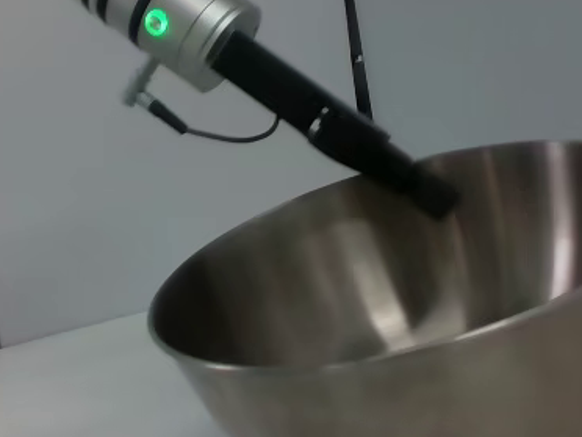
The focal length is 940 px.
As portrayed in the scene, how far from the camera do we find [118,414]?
621 mm

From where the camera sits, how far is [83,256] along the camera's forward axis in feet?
2.85

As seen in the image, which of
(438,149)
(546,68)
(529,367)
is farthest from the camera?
(438,149)

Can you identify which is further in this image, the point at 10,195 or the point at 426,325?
the point at 10,195

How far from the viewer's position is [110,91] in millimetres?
867

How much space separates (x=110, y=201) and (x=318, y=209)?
0.40m

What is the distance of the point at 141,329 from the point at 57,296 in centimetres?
8.9

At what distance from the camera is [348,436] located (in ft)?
1.12

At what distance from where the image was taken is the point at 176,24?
1.554 feet

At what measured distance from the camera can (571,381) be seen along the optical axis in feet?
1.10

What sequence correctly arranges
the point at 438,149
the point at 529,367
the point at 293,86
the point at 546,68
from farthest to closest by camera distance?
the point at 438,149, the point at 546,68, the point at 293,86, the point at 529,367

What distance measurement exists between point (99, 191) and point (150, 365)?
214 mm

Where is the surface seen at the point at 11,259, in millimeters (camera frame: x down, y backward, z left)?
(36, -840, 249)

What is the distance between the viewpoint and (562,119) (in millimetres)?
753

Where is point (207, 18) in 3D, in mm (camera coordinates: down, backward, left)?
(-100, -471, 42)

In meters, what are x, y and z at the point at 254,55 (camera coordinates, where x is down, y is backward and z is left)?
(-0.082, -0.474, 0.018)

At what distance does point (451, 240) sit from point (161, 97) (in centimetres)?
45.6

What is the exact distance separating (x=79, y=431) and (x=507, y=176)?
12.26 inches

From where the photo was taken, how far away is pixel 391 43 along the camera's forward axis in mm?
929

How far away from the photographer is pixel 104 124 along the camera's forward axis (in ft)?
2.85

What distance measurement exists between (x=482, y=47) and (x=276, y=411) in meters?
0.54

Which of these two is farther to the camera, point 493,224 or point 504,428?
point 493,224

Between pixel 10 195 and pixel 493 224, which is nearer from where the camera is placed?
pixel 493 224
